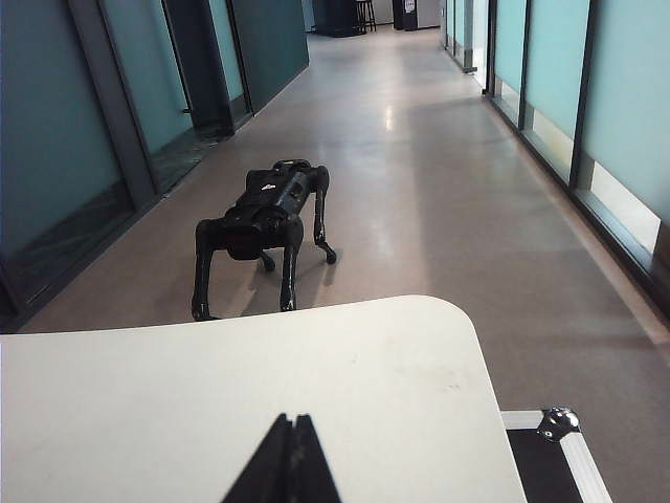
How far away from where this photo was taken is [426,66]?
571.2 centimetres

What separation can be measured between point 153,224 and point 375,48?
17.600 ft

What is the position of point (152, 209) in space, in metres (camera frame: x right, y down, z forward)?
(-1.090, -0.236, 2.760)

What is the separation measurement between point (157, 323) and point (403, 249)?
1.010 metres

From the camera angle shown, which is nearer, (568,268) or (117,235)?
(568,268)

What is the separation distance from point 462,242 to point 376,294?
51.8 cm

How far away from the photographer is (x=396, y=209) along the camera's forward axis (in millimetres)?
2388

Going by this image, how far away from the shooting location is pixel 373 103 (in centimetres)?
457.0

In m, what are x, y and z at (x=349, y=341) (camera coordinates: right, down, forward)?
(0.006, 0.072, 0.375)

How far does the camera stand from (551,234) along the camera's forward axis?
200.1cm

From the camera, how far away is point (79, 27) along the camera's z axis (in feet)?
7.280

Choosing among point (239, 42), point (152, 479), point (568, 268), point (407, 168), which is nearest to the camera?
point (152, 479)

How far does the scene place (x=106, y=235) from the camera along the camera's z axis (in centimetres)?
237.9

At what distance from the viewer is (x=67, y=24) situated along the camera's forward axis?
2151 mm

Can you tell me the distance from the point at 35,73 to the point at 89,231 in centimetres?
71.2

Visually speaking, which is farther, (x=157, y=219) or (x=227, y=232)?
(x=157, y=219)

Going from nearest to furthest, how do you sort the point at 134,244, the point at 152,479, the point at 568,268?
the point at 152,479 < the point at 568,268 < the point at 134,244

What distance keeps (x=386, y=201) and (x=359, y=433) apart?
87.70 inches

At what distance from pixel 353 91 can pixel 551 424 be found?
486.0 centimetres

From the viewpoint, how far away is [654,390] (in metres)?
1.225

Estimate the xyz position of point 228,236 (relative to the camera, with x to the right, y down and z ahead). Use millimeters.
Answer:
(-328, -40, 1390)

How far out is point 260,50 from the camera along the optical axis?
4.873m

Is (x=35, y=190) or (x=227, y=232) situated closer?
(x=227, y=232)
